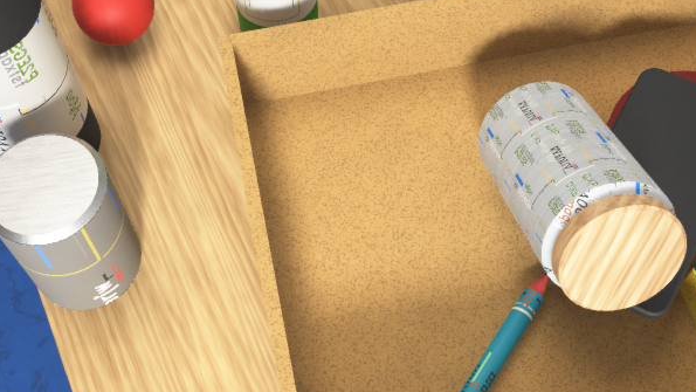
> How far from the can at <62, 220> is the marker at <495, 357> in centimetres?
27.1
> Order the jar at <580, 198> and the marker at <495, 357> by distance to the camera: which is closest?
jar
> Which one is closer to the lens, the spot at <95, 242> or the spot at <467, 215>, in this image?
spot at <95, 242>
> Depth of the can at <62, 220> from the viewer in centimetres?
51.9
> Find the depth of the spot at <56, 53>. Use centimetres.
57.0
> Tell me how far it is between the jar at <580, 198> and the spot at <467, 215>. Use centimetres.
14.4
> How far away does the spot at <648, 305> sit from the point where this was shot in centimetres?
55.6
